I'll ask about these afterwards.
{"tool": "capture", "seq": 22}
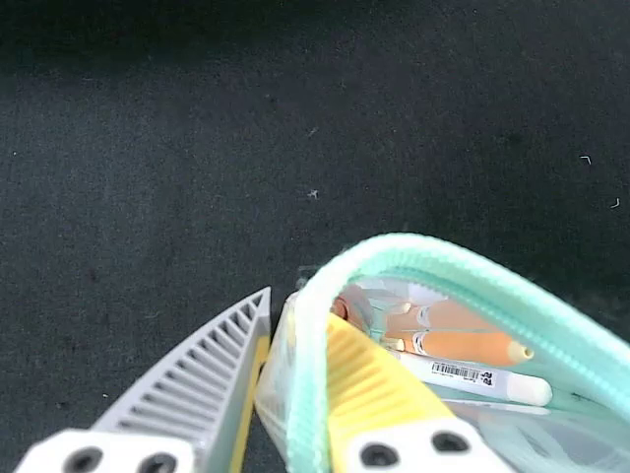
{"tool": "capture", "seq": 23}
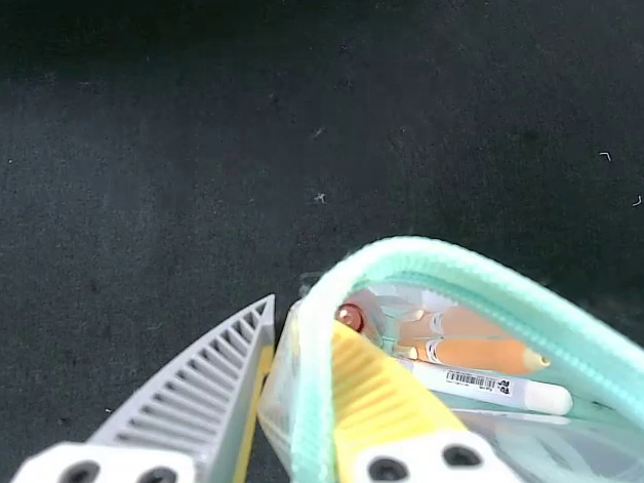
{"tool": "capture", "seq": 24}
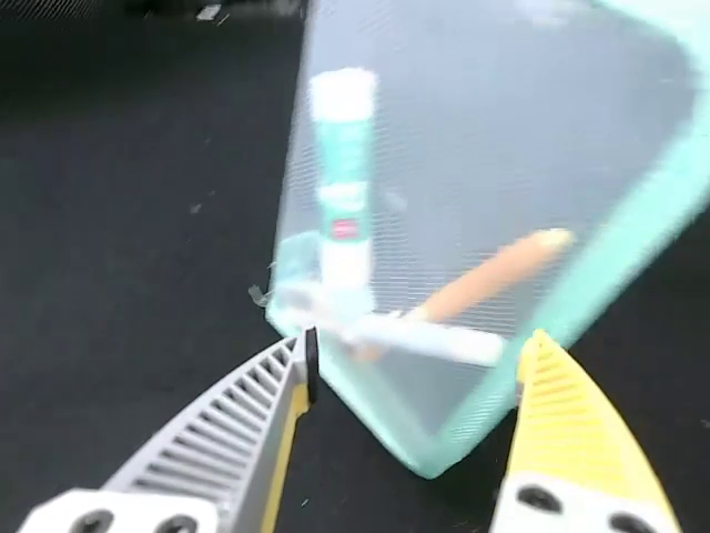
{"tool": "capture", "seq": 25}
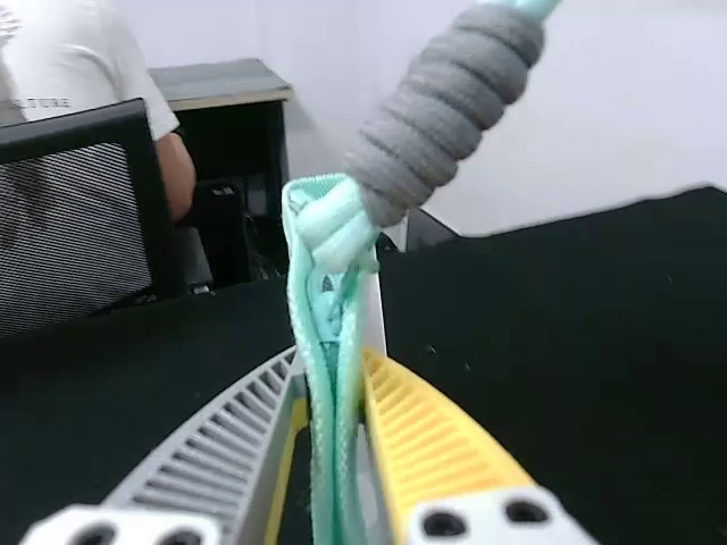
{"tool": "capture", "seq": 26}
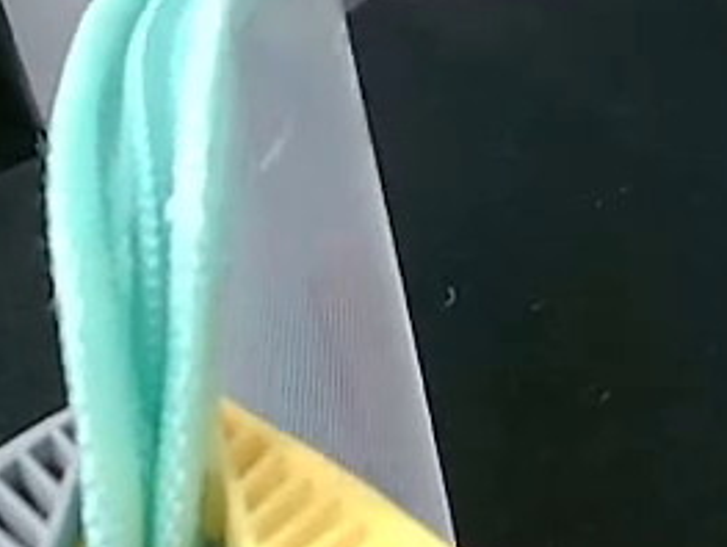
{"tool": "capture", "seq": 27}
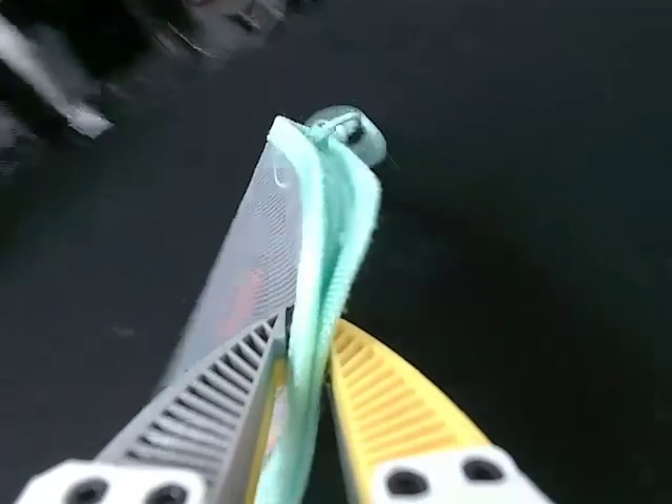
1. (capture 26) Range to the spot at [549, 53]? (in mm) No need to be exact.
556
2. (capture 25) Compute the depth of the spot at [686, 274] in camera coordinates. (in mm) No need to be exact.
460
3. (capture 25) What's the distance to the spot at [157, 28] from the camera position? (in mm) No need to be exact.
1663
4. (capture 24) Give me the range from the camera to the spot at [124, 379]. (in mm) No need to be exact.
257
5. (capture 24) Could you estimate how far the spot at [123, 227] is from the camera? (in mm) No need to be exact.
305
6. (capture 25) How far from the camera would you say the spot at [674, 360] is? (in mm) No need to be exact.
377
